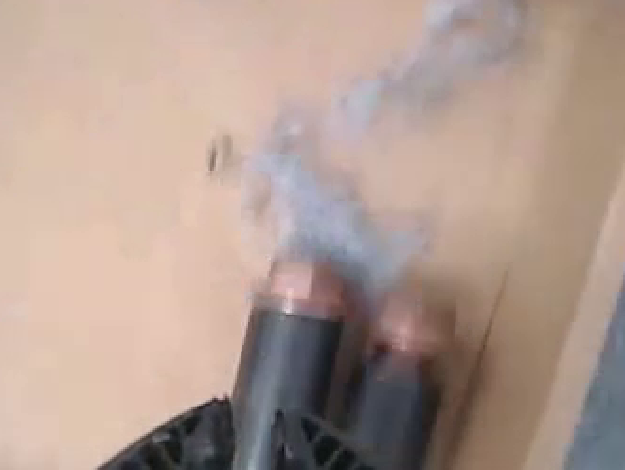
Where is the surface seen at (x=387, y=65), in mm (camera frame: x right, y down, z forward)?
(18, -40, 206)

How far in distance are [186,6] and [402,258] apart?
0.08 m

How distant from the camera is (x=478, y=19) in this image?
20.8cm

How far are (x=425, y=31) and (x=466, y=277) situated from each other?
0.195 ft

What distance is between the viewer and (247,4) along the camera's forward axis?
207 mm

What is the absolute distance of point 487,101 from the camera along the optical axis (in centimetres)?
20.7

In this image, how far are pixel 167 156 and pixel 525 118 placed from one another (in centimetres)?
8.5

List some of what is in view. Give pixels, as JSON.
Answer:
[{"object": "sleeved bolt", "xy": [286, 359]}]

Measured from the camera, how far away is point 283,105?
0.672 feet

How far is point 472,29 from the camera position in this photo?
0.21 m

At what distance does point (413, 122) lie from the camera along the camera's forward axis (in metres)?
0.21

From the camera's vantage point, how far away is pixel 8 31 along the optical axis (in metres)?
0.20

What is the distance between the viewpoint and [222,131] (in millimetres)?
203

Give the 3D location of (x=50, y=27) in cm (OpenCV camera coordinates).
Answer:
(-6.2, -4.9, 20.5)

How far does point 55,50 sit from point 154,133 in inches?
1.20
